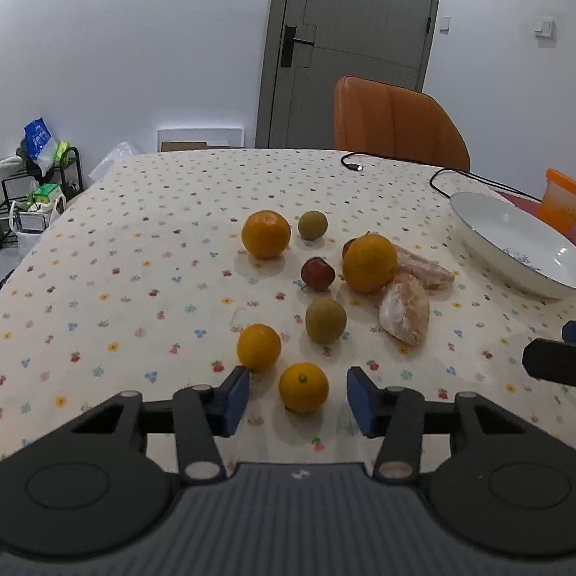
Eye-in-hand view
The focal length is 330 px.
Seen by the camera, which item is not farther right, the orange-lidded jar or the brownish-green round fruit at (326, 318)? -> the brownish-green round fruit
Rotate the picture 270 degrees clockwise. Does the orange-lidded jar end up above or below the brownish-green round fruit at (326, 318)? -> above
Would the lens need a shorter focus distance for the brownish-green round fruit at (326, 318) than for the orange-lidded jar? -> yes
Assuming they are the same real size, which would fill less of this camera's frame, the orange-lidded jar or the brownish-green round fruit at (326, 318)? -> the orange-lidded jar
